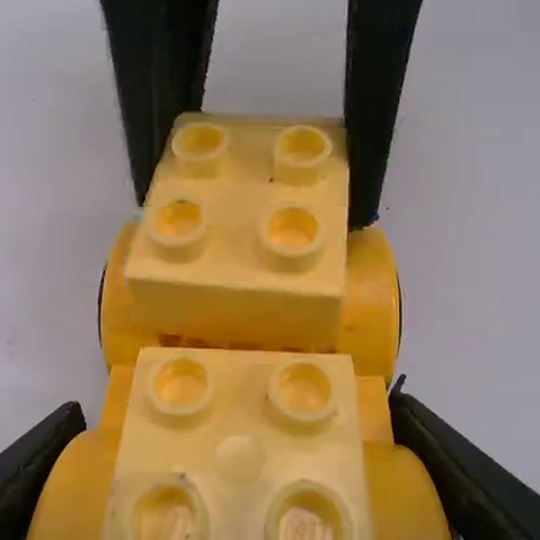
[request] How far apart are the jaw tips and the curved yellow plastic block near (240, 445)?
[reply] 33 millimetres
